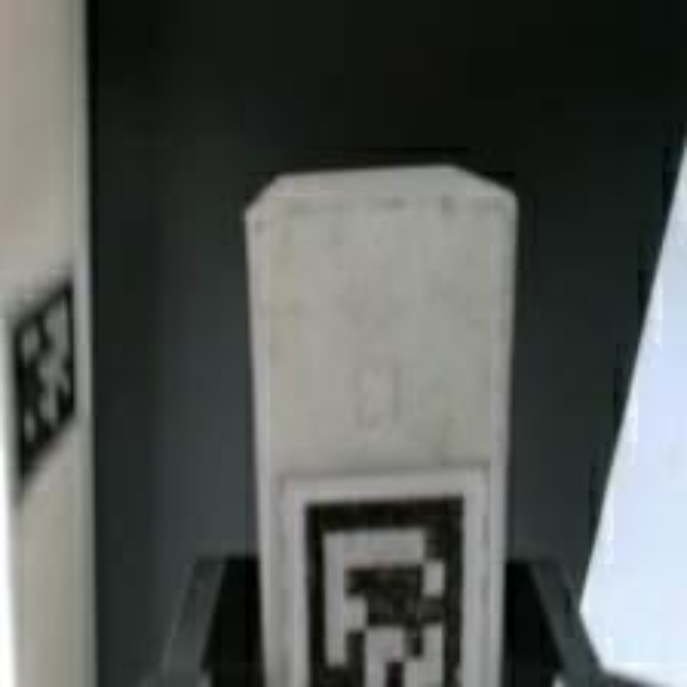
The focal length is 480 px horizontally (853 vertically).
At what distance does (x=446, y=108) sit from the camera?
0.108 m

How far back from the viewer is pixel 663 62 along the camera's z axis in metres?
0.104

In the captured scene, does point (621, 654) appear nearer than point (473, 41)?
No

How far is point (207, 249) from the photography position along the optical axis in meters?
0.118

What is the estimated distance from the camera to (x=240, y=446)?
12.8cm

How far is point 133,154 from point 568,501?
0.118 meters

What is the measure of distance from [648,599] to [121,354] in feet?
0.466

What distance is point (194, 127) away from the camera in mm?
113

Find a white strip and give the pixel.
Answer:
[38,369]

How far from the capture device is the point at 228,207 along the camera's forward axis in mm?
116

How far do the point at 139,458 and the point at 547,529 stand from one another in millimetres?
108

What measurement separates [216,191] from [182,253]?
0.013m

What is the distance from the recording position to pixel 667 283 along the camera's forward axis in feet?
0.369

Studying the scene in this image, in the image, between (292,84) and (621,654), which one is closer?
(292,84)

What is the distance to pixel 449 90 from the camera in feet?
0.353

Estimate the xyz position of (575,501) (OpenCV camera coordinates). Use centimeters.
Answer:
(5.8, 2.4, 12.4)

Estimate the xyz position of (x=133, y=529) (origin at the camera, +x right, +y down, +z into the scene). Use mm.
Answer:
(-59, 30, 134)
